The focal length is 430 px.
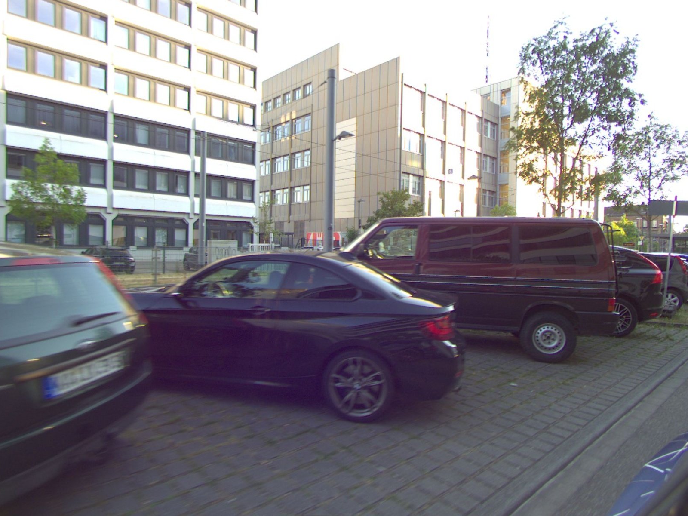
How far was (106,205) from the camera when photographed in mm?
28223

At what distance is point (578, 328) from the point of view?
20.6 feet

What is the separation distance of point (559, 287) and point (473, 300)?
3.65ft

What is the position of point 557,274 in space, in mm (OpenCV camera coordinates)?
(2877, 207, 6003)

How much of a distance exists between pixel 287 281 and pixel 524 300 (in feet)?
12.3

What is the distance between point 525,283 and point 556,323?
0.66 meters

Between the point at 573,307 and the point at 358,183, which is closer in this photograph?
the point at 573,307

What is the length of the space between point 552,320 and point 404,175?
139 ft

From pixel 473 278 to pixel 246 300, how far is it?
3.57 m

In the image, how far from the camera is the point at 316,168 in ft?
182

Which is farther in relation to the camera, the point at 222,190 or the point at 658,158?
the point at 222,190

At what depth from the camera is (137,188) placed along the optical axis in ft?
98.1

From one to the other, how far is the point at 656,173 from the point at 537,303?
54.0 ft

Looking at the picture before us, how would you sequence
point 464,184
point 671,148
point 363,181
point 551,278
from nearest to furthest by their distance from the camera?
point 551,278
point 671,148
point 363,181
point 464,184

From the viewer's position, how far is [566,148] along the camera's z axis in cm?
1205

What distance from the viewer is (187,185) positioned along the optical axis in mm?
32524

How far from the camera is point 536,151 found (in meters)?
10.4

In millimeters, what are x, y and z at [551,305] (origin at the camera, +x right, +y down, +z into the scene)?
(2929, 639, 6276)

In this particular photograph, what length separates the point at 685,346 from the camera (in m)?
7.41

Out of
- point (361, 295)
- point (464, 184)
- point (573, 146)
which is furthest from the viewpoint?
point (464, 184)

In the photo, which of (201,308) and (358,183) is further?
(358,183)

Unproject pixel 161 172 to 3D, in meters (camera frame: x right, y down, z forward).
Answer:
(-13.79, -6.20, 31.35)

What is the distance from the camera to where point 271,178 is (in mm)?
62916
